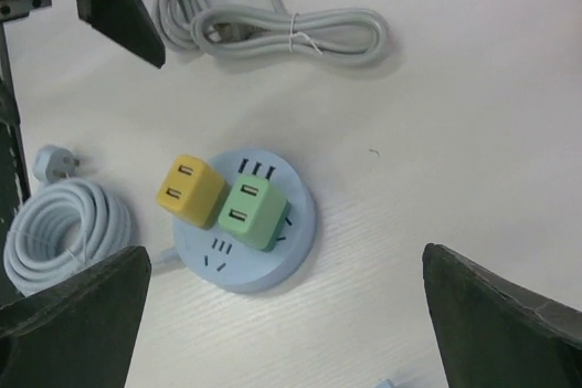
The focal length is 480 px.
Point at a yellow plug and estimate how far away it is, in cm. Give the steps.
Location: (194, 189)
Edge pixels: (180, 218), (208, 165)
Apparent span = sqrt((208 - 180)^2 + (218 - 165)^2) = 60 px
Actual span ≈ 4.1 cm
Distance from the camera = focal length * actual span / apparent span = 480 * 4.1 / 60 = 32.8 cm
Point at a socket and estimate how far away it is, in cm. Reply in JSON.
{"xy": [246, 270], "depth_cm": 33.9}
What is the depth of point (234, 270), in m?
0.34
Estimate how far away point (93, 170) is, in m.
0.45
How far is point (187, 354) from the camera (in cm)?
36.0
